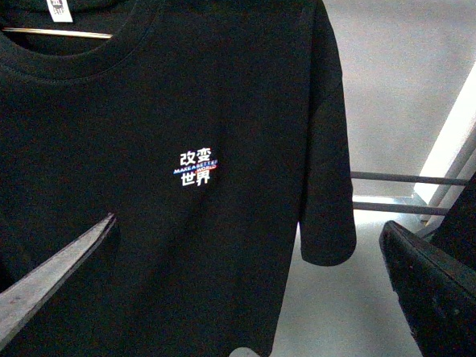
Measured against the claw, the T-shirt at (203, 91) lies left.
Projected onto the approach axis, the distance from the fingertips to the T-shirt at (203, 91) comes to 21.5 cm.
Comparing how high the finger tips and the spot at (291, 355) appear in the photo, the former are higher.
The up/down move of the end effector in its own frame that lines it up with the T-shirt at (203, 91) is 2.1 cm down.
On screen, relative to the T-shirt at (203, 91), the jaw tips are lower.
